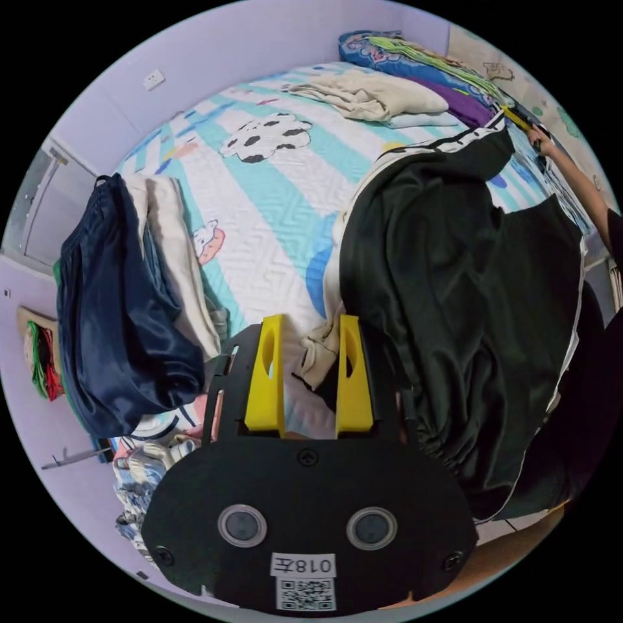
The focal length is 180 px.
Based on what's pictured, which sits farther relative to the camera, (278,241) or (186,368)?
(278,241)

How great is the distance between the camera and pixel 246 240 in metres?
0.235

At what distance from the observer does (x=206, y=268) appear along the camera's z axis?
0.234 m

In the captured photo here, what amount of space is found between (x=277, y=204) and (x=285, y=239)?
0.218ft

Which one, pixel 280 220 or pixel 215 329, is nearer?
pixel 215 329

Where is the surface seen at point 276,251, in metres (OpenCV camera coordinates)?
(-0.049, -0.085, 0.229)

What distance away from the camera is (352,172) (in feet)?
0.796

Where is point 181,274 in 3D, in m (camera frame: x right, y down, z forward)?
(-0.173, -0.055, 0.199)

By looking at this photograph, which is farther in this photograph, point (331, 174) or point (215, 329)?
point (331, 174)

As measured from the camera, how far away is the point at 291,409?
19.2cm

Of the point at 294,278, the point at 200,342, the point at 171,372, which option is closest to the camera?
the point at 171,372

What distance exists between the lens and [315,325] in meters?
0.209

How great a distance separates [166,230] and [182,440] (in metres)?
0.309

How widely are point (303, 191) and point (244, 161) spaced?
0.162 meters

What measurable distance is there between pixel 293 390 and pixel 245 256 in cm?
18.3

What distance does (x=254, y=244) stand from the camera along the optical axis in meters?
0.234

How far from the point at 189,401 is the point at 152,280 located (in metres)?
0.141

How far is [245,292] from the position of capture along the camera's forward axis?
8.81 inches

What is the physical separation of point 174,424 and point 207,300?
0.186 meters

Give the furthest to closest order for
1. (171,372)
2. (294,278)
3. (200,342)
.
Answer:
(294,278), (200,342), (171,372)

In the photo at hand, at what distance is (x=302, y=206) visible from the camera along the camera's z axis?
238 mm

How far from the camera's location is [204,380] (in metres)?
0.174

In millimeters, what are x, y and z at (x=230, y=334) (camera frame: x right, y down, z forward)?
(-106, 23, 218)
